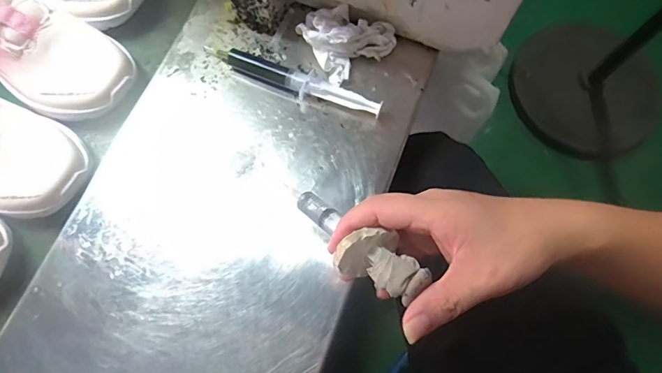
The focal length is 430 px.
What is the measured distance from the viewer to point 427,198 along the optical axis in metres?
0.26

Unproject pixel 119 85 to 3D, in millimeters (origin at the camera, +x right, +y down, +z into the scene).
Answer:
(-189, -90, 386)

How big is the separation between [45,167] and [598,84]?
3.812 ft

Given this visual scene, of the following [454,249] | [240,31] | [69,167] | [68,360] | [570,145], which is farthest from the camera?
[570,145]

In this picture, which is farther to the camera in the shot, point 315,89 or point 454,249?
point 315,89

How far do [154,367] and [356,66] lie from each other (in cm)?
29.8

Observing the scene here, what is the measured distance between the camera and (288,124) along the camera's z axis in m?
0.38

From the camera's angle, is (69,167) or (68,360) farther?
(69,167)

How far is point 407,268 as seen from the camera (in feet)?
0.82

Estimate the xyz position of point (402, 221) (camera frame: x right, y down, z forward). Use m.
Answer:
(0.043, 0.021, 0.261)

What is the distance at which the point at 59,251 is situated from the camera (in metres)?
0.34

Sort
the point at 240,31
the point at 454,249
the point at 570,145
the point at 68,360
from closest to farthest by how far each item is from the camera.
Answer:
the point at 454,249 < the point at 68,360 < the point at 240,31 < the point at 570,145

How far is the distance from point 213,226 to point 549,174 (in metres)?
0.97

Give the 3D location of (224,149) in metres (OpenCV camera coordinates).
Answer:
(-0.092, -0.032, 0.373)

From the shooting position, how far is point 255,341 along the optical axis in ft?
1.07

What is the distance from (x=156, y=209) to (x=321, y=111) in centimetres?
16.4

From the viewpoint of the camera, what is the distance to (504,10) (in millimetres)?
335

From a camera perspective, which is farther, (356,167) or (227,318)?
(356,167)

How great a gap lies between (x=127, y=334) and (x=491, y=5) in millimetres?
374

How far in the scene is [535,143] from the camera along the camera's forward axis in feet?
3.57

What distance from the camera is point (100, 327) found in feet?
1.07

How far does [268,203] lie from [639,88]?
124.2 cm

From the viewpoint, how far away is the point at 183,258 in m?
0.34
